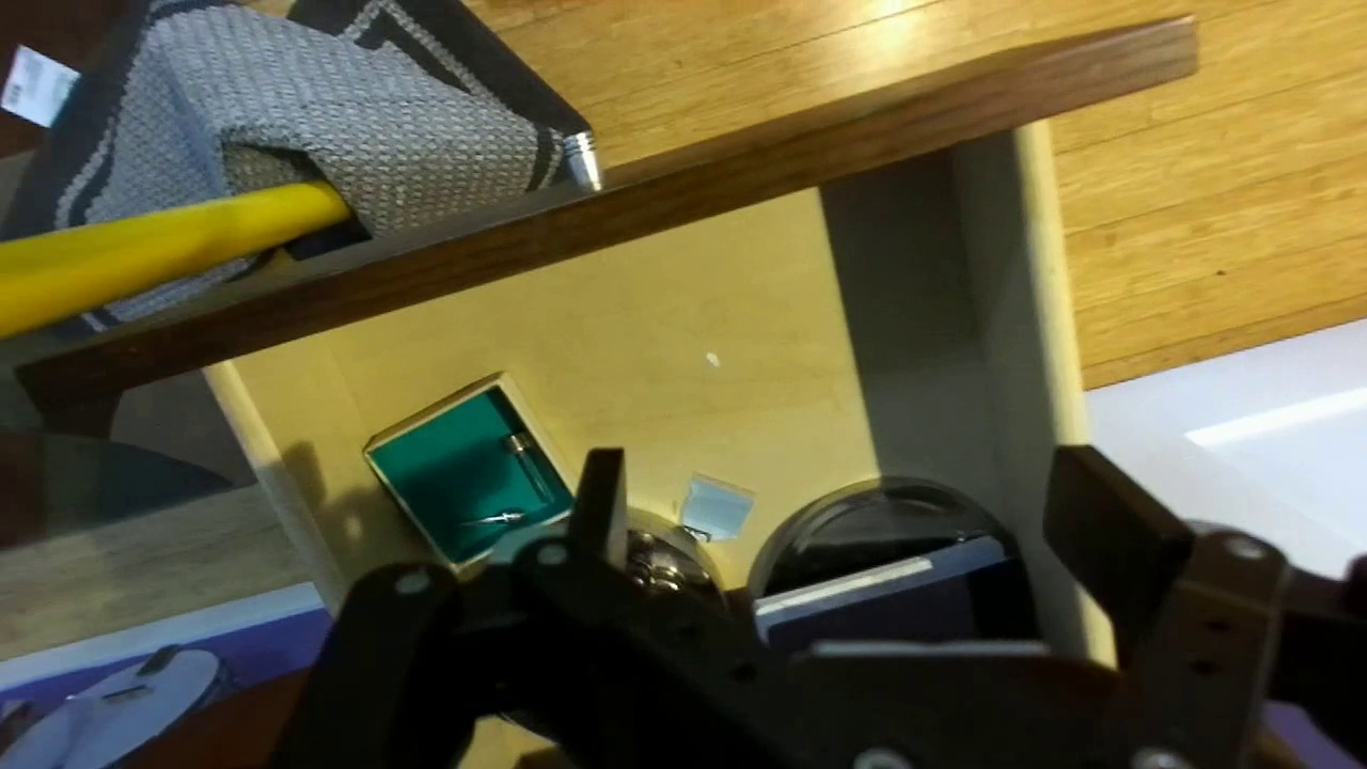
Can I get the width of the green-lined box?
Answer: About 0.068 metres
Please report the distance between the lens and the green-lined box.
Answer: About 0.361 metres
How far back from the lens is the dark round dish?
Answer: About 0.378 metres
